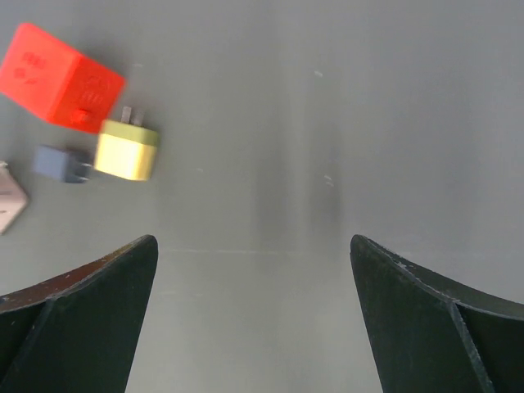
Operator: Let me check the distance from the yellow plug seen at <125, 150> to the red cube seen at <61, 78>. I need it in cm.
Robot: approximately 7.0 centimetres
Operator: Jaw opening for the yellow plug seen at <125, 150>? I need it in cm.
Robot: approximately 4.9 centimetres
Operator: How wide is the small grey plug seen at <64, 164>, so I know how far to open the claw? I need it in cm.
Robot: approximately 3.0 centimetres
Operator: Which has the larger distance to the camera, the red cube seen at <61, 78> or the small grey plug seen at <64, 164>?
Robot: the small grey plug
